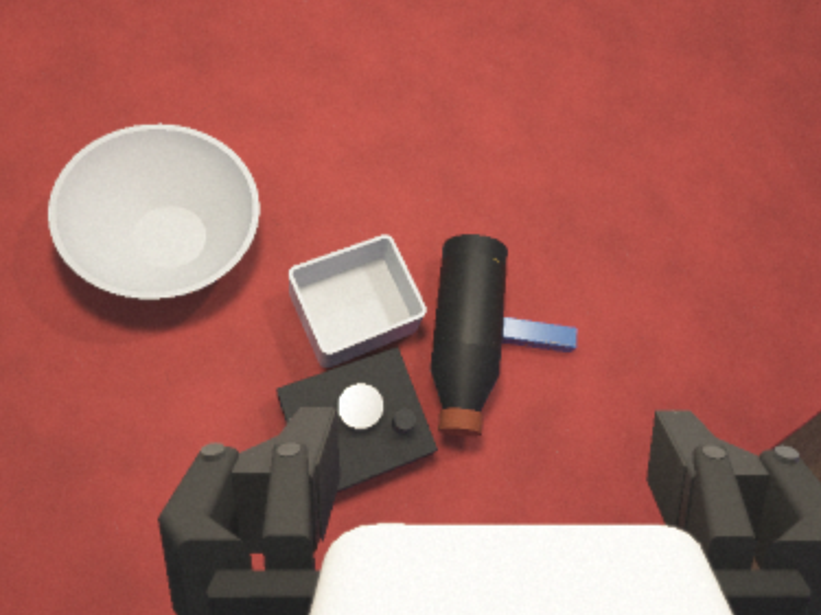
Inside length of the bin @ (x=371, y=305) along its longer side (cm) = 7.2 centimetres
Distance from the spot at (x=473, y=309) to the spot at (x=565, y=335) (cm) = 8.7 centimetres
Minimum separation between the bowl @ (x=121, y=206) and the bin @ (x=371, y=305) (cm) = 3.1 centimetres
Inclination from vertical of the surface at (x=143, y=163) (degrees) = 38 deg
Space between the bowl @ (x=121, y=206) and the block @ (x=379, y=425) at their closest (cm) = 8.0 centimetres
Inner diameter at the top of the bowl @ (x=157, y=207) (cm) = 11.8 centimetres
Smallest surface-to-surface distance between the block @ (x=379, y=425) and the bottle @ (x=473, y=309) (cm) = 0.5 centimetres
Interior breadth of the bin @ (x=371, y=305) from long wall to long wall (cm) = 6.1 centimetres
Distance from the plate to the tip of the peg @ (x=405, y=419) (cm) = 1.8 centimetres
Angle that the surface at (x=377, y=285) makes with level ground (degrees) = 0 deg
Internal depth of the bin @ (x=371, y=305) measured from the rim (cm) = 3.7 centimetres
